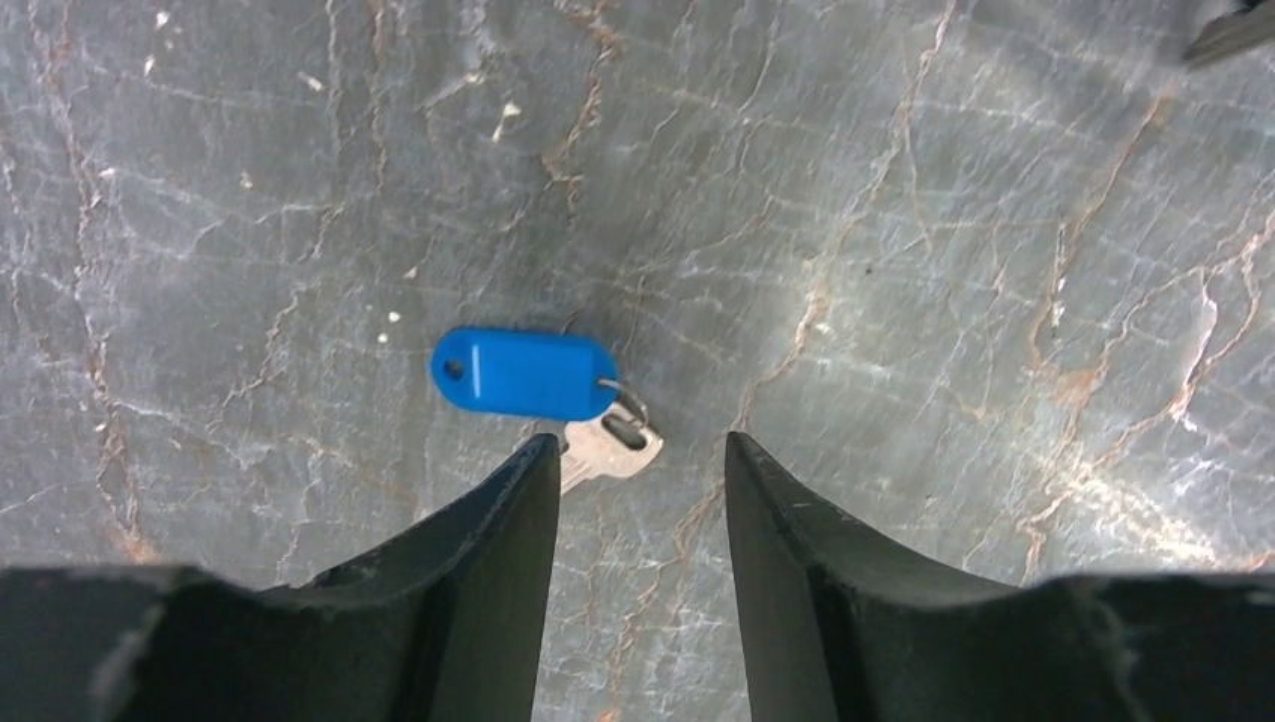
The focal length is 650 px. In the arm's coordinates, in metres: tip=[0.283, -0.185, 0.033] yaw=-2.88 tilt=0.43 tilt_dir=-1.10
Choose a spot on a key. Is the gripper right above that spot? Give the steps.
Key: pixel (599, 455)
Spot straight below the gripper: (648, 392)
Error right in the image ≈ -0.013 m
Error up in the image ≈ -0.019 m
Image right, in the arm's axes = (cos(yaw), sin(yaw)) = (cos(-2.88), sin(-2.88)) = (-0.966, -0.259)
Image up, in the arm's axes = (-sin(yaw), cos(yaw)) = (0.259, -0.966)
Move = error right × image right + error up × image up = -0.013 × (-0.966, -0.259) + (-0.019) × (0.259, -0.966) = (0.008, 0.022) m
Target = tip + move = (0.283, -0.185) + (0.008, 0.022) = (0.291, -0.163) m
Distance to move = √(0.008² + 0.022²) = 0.023 m
Lined up (within 0.02 m)? 0.023 ≥ 0.02, so no
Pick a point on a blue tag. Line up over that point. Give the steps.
Blue tag: pixel (507, 372)
Spot straight below the gripper: (648, 392)
Error right in the image ≈ -0.035 m
Error up in the image ≈ 0.009 m
Image right, in the arm's axes = (cos(yaw), sin(yaw)) = (cos(-2.88), sin(-2.88)) = (-0.966, -0.259)
Image up, in the arm's axes = (-sin(yaw), cos(yaw)) = (0.259, -0.966)
Move = error right × image right + error up × image up = -0.035 × (-0.966, -0.259) + 0.009 × (0.259, -0.966) = (0.036, 0.000) m
Target = tip + move = (0.283, -0.185) + (0.036, 0.000) = (0.319, -0.185) m
Distance to move = √(0.036² + 0.000²) = 0.036 m
Lined up before the move (within 0.02 m)? 0.036 ≥ 0.02, so no
